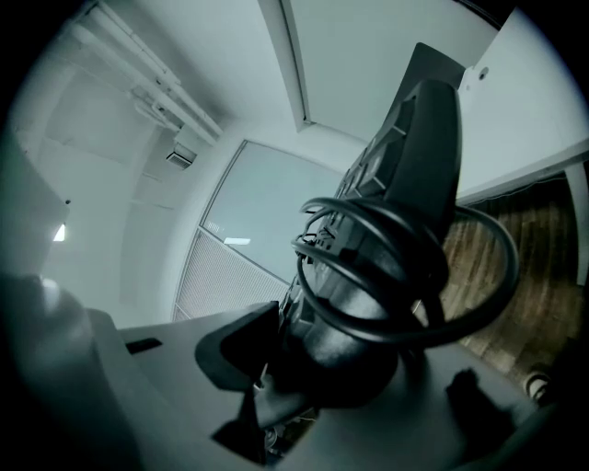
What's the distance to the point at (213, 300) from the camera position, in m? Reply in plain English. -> The camera is separated from the point at (213, 300) by 0.854 m.
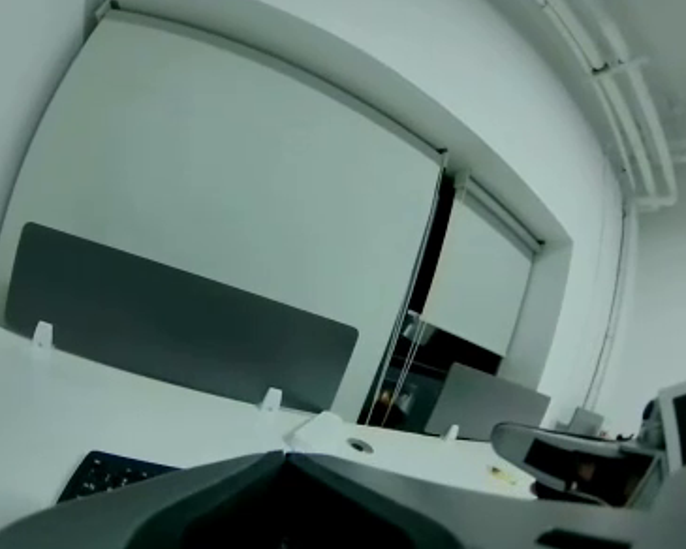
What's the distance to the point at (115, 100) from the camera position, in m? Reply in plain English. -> The camera is separated from the point at (115, 100) by 0.588 m.
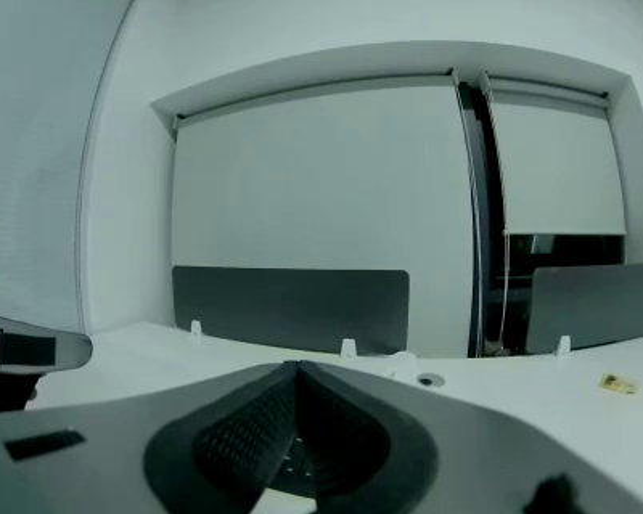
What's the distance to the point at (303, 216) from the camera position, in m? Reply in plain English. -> The camera is separated from the point at (303, 216) by 0.895 m.
